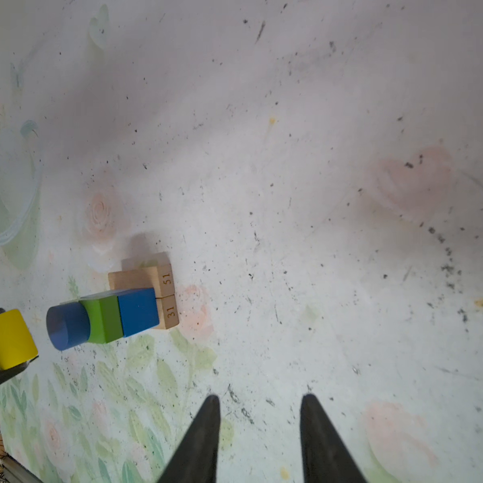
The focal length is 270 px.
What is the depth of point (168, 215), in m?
0.227
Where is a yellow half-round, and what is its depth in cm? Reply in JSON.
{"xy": [8, 338], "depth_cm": 15.9}
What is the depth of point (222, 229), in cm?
19.8
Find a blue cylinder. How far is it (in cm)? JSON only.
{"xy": [67, 326], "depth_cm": 18.5}
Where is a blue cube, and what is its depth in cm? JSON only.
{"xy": [137, 311], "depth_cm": 21.1}
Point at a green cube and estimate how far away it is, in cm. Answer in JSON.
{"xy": [102, 320], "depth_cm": 19.0}
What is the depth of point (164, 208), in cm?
22.8
